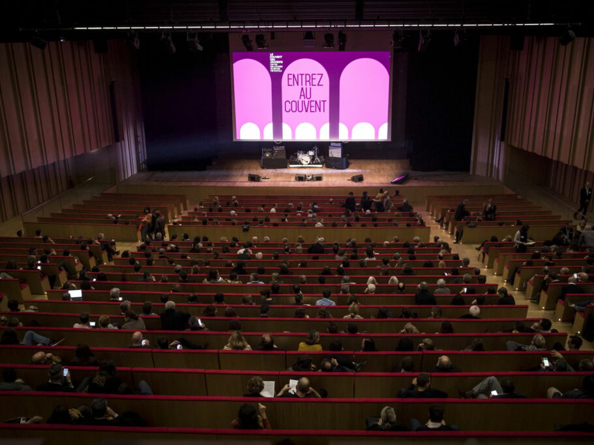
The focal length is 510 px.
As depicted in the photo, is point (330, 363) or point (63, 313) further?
point (63, 313)

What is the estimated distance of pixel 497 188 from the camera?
18878mm

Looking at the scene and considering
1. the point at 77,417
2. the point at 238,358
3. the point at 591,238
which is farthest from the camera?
the point at 591,238

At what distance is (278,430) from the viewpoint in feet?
14.8

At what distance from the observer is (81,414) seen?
492cm

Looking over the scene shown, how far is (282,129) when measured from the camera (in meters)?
20.8

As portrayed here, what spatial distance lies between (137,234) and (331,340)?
29.1 feet

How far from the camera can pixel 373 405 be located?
16.2 feet

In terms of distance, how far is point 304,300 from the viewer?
823cm

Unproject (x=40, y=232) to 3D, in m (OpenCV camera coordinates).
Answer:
(-6.23, 0.24, 12.56)

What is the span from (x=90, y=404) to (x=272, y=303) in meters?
3.35

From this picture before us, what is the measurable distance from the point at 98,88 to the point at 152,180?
3.93m

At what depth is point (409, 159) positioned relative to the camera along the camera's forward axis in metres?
22.5

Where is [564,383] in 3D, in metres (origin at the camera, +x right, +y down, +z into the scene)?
(2.93, 1.77, 5.55)

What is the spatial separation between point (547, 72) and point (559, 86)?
86 centimetres

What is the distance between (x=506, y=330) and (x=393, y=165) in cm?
1527

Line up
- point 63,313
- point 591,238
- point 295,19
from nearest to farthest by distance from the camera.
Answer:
point 63,313 → point 591,238 → point 295,19

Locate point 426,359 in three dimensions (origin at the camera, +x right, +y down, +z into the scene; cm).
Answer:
(155, 165, 611)

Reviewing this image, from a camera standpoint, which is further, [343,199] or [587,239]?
[343,199]

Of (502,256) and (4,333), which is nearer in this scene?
(4,333)

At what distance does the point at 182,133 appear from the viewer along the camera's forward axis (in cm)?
2121

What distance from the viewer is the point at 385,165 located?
2197 centimetres

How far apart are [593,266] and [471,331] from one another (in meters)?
4.16
